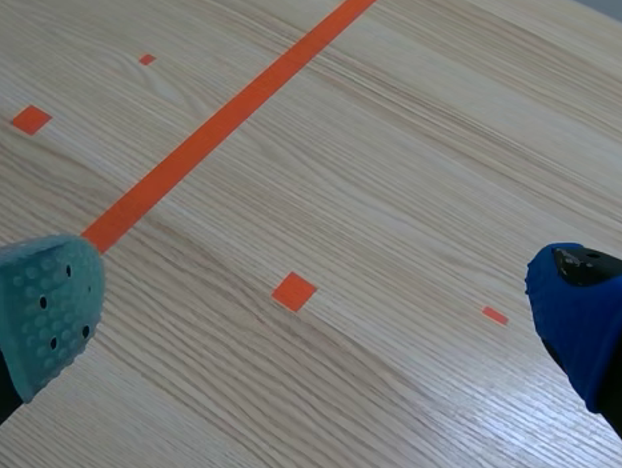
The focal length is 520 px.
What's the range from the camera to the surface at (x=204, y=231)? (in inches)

~12.9 in

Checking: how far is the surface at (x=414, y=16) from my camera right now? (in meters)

~0.441 m

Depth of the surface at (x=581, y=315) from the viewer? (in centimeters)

~9.0 cm

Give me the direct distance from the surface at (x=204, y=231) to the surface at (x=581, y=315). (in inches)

~10.3 in

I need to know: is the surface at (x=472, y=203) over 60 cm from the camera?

no

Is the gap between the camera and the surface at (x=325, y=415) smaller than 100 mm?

no

